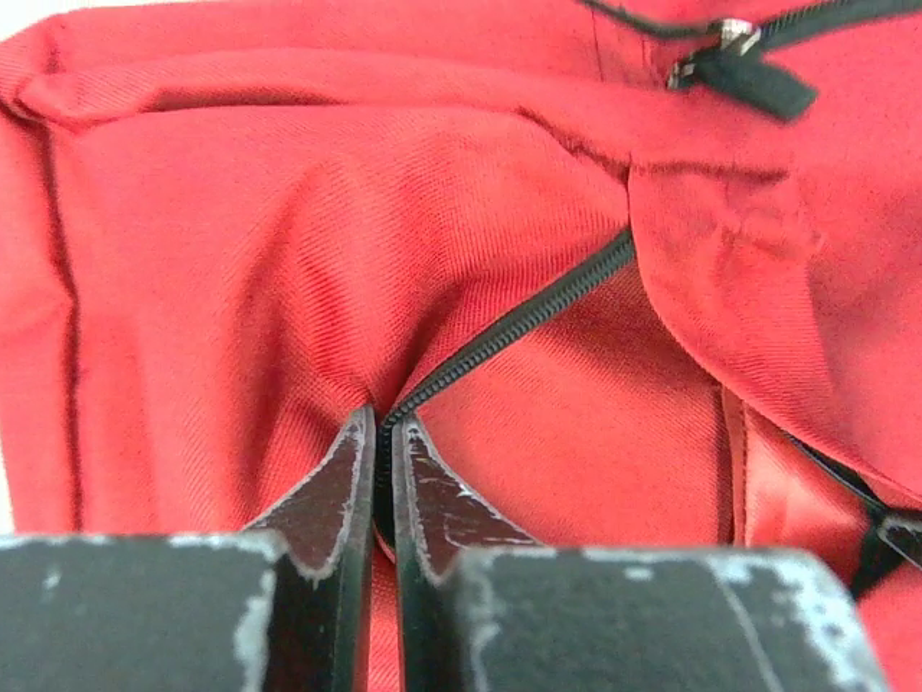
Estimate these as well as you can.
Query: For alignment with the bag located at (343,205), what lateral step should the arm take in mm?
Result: 10 mm to the left
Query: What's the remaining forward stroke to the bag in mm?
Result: around 49 mm
